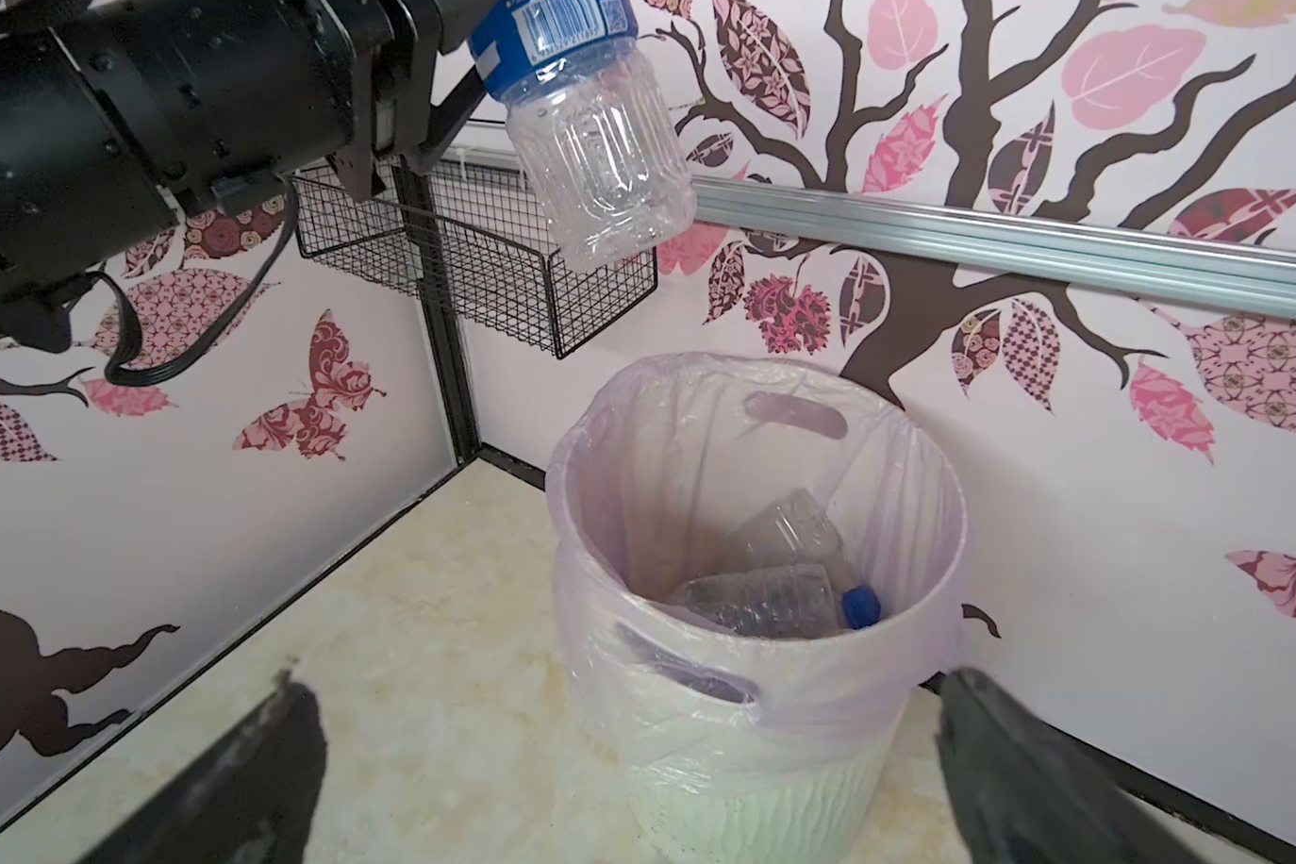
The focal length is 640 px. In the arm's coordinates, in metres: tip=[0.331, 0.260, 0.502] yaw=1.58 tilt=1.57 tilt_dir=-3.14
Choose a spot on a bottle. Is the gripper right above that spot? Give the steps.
Bottle: at (570, 77)
Spot straight below the gripper: below the picture
Gap right in the picture ≈ -0.014 m
Gap up in the picture ≈ 0.186 m
Picture right, in the arm's axes = (cos(yaw), sin(yaw)) = (cos(1.58), sin(1.58)) = (-0.009, 1.000)
Picture up, in the arm's axes = (-sin(yaw), cos(yaw)) = (-1.000, -0.009)
Move = gap right * picture right + gap up * picture up = -0.014 * (-0.009, 1.000) + 0.186 * (-1.000, -0.009) = (-0.186, -0.016) m
New position = tip + move = (0.331, 0.260) + (-0.186, -0.016) = (0.145, 0.244) m
Length of the move = sqrt((-0.186)^2 + (-0.016)^2) = 0.187 m
Lined up (within 0.02 m)? 0.187 >= 0.02, so no
